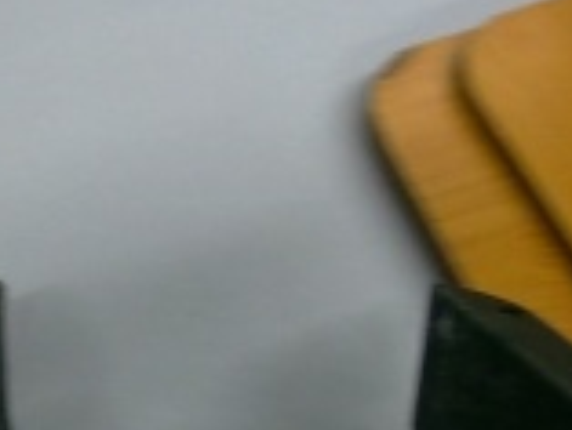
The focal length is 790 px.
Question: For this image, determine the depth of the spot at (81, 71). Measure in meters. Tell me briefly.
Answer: Roughly 0.14 m from the viewpoint.

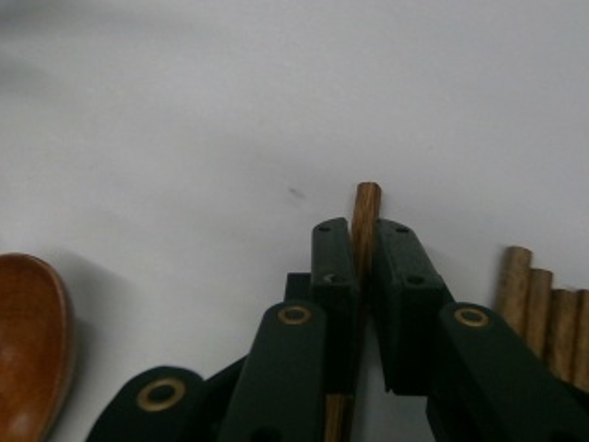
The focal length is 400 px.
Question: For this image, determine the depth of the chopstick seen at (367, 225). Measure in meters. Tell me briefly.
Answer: Roughly 0.10 m from the viewpoint.

